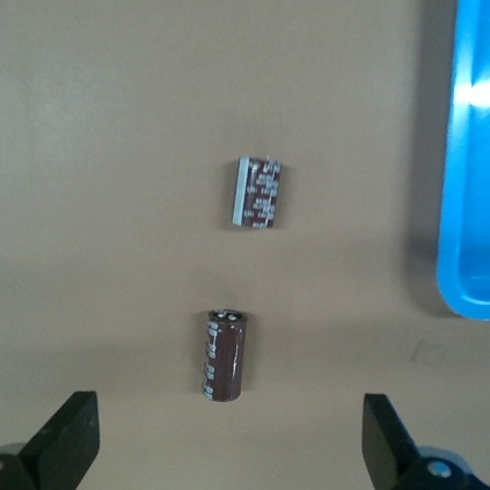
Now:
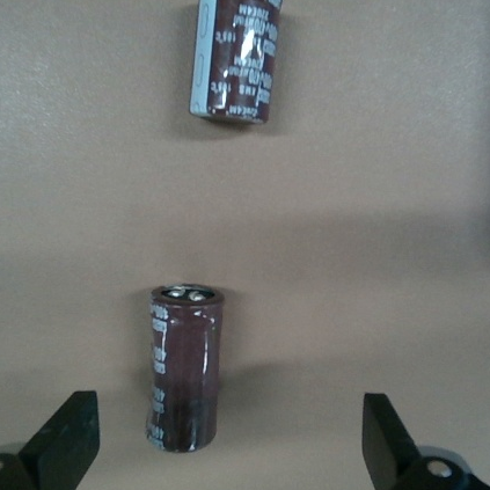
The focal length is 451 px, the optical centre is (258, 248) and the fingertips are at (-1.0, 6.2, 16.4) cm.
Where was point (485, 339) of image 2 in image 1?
[401, 347]
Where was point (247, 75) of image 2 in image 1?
[262, 208]
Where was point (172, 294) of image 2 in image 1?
[218, 316]
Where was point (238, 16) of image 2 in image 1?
[258, 180]
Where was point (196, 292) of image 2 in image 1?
[232, 315]
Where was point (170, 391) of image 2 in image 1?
[217, 368]
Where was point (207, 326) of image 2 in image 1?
[238, 334]
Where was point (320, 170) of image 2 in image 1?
[302, 248]
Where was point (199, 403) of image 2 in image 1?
[233, 375]
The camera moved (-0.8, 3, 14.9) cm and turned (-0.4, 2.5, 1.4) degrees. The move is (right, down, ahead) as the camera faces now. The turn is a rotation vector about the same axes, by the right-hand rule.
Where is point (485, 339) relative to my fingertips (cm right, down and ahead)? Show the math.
In image 1: (401, 347)
Lens distortion: small
Corrected for the turn = (401, 347) rotated by (0.4, -2.5, -1.4) degrees = (382, 339)
Disparity in x = 382 - 485 = -103 px
Pixels from centre = 382 - 258 = 124 px
Depth = (focal length * move right - pixels from centre * move ahead) / disparity = (451 * (-0.8) - 124 * 14.9) / (-103) = (-360.8 - 1847.6) / (-103) = -2208.4 / (-103) = 21.4 cm
Right of the camera: about 10.9 cm
Down from the camera: about 4.4 cm
From the fingertips = (right, down, depth) - fingertips = (10.9, 4.4, 21.4) - (-1.0, 6.2, 16.4) = (11.9, -1.8, 5.0) cm
Between the fingers? no
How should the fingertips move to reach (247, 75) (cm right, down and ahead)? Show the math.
In image 1: (262, 208)
Lens distortion: small
Corrected for the turn = (262, 208) rotated by (0.4, -2.5, -1.4) degrees = (241, 205)
Disparity in y = 205 - 75 = 130 px
Pixels from centre = 205 - 248 = -43 px
Depth = (focal length * move down - pixels from centre * move ahead) / disparity = (451 * 3 - (-43) * 14.9) / 130 = (1353 - (-640.7)) / 130 = 1993.7 / 130 = 15.3 cm
Right of the camera = (x - centre x) * depth / focal length = (247 - 258) * 15.3 / 451 = -0.4 cm
Down from the camera = (y - centre y) * depth / focal length = (75 - 248) * 15.3 / 451 = -5.9 cm
From the fingertips = (right, down, depth) - fingertips = (-0.4, -5.9, 15.3) - (-1.0, 6.2, 16.4) = (0.6, -12.1, -1.1) cm
Between the fingers? no
